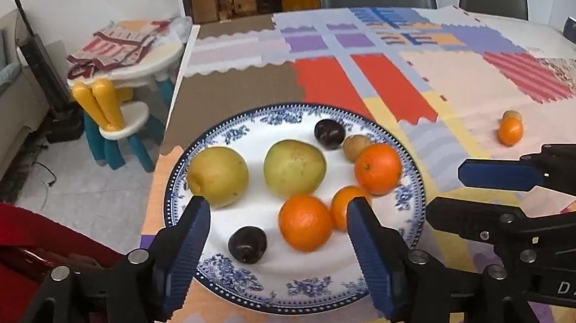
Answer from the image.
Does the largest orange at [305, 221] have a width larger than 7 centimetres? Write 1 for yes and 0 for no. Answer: 0
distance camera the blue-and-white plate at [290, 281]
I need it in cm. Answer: 16.9
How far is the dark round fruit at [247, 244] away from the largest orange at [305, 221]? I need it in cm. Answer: 4.2
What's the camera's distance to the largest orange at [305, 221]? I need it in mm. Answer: 176
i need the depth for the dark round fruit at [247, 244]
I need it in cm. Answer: 17.8
